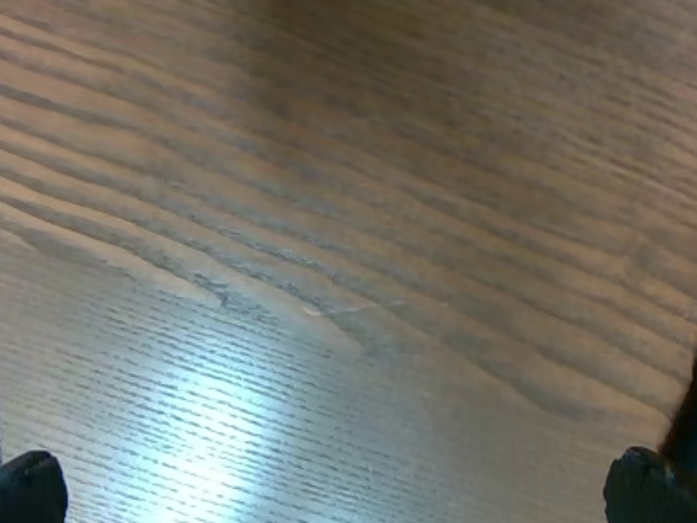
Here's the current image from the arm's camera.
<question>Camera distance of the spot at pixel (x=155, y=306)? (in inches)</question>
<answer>9.0 inches.</answer>
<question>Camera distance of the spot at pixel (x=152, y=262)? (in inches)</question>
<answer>8.9 inches.</answer>
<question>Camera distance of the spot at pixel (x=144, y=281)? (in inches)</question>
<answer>8.9 inches.</answer>
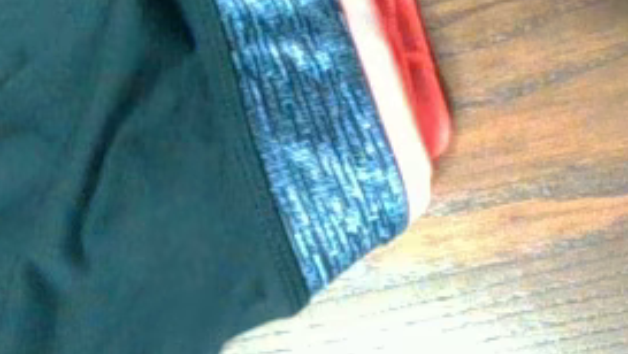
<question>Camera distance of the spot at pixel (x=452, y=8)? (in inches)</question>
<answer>9.3 inches.</answer>
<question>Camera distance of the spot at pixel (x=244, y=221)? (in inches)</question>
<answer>9.5 inches.</answer>
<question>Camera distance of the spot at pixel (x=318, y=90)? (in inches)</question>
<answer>8.5 inches.</answer>
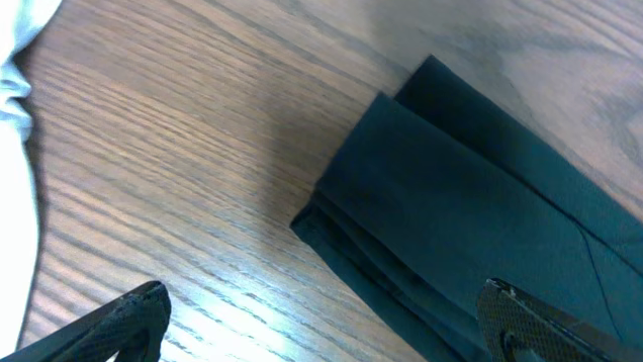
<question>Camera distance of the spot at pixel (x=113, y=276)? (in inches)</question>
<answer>6.9 inches.</answer>
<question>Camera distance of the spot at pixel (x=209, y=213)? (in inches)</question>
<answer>7.1 inches.</answer>
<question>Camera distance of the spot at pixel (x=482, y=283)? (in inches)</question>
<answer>7.0 inches.</answer>
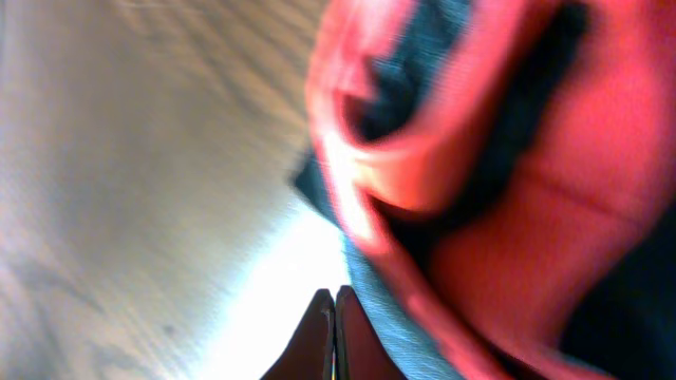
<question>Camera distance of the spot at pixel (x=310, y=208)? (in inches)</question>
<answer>7.1 inches.</answer>
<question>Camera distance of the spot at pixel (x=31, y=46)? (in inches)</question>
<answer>9.7 inches.</answer>
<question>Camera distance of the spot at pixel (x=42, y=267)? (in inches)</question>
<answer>10.3 inches.</answer>
